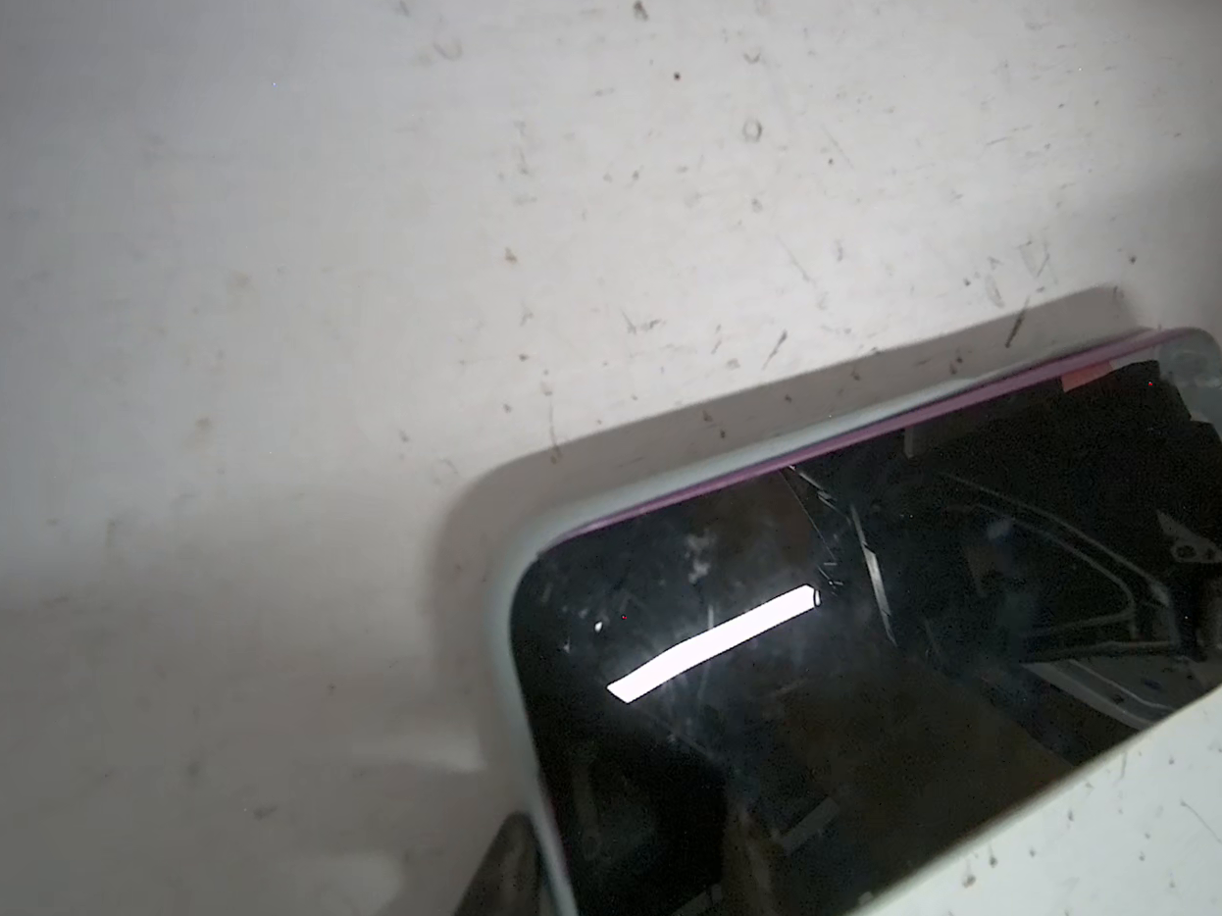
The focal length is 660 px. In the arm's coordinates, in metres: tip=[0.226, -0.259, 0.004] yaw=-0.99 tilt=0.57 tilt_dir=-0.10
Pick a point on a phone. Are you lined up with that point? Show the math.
Phone: pixel (763, 702)
Going straight down, the gripper lands at: (624, 843)
Error right in the image ~ 0.021 m
Error up in the image ~ 0.017 m
Image right, in the arm's axes = (cos(yaw), sin(yaw)) = (cos(-0.99), sin(-0.99)) = (0.549, -0.836)
Image up, in the arm's axes = (-sin(yaw), cos(yaw)) = (0.836, 0.549)
Move = error right * image right + error up * image up = 0.021 * (0.549, -0.836) + 0.017 * (0.836, 0.549) = (0.026, -0.008) m
Target = tip + move = (0.226, -0.259) + (0.026, -0.008) = (0.252, -0.267) m
Length of the move = sqrt(0.026**2 + (-0.008)**2) = 0.027 m
Lined up (within 0.02 m)? 0.027 >= 0.02, so no
